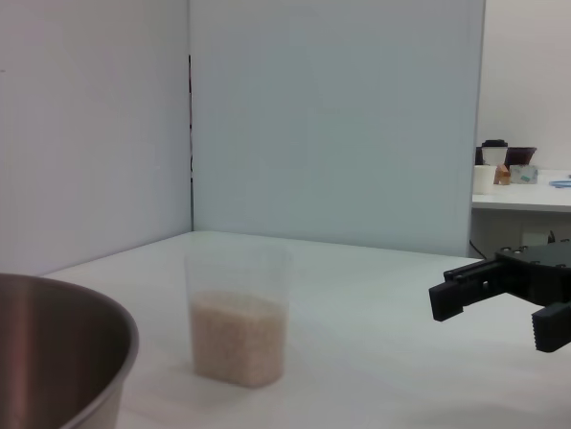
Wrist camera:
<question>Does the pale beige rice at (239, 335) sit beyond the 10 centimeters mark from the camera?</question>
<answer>yes</answer>
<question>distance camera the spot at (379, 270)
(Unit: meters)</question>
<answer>around 0.652 meters</answer>
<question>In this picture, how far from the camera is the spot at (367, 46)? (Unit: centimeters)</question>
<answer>around 73.6 centimeters</answer>
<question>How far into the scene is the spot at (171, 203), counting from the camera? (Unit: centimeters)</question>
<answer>around 81.8 centimeters</answer>
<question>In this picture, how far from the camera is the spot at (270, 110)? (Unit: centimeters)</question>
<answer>around 80.1 centimeters</answer>
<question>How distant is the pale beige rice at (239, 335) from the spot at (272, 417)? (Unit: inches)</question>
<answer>around 2.1 inches</answer>
